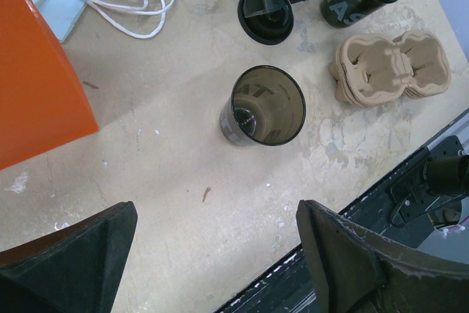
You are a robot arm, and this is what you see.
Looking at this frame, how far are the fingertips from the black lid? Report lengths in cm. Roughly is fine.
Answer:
34cm
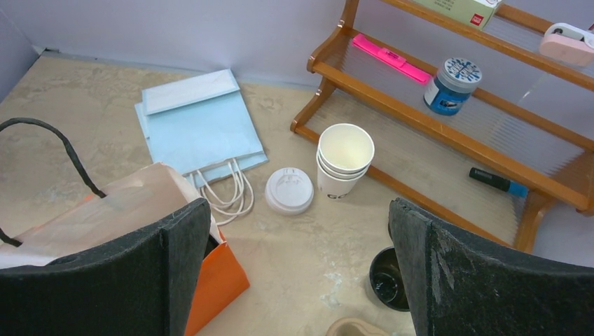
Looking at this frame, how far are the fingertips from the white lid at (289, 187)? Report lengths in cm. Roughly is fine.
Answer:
41cm
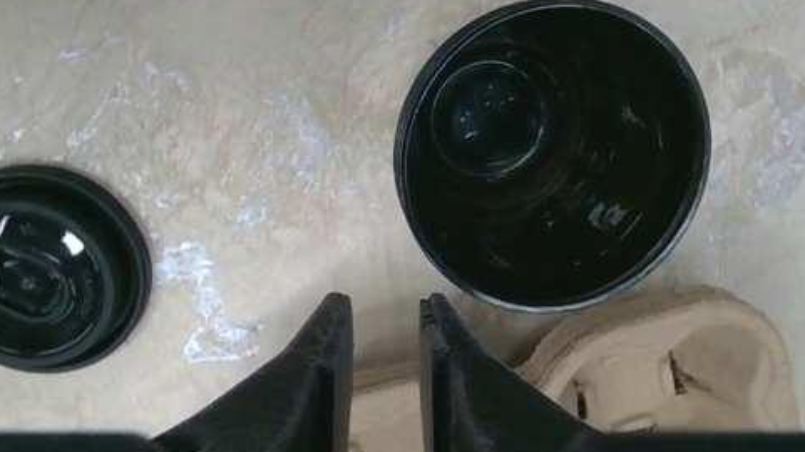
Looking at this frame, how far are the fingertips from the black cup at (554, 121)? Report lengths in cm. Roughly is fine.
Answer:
16cm
